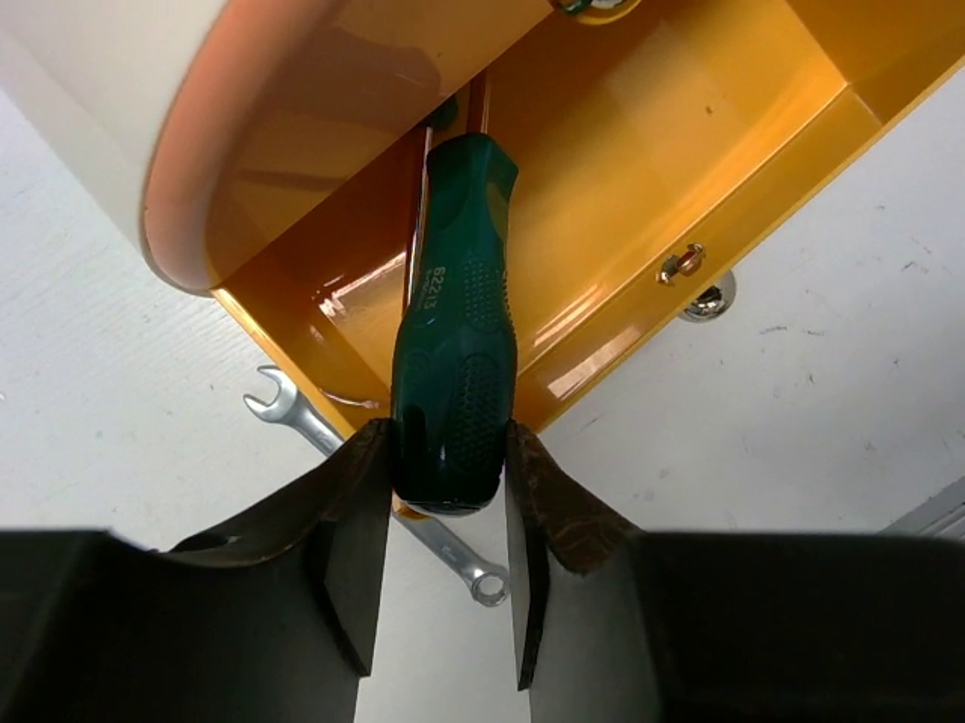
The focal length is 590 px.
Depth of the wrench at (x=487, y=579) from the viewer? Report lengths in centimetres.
34.0 centimetres

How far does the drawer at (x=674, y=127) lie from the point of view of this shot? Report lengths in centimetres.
21.7 centimetres

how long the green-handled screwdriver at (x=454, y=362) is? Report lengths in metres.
0.096 metres

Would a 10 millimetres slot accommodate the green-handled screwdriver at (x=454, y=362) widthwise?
No

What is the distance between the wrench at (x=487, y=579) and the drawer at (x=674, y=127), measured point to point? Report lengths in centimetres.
25.3 centimetres

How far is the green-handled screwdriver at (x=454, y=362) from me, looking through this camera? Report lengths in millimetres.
134 millimetres

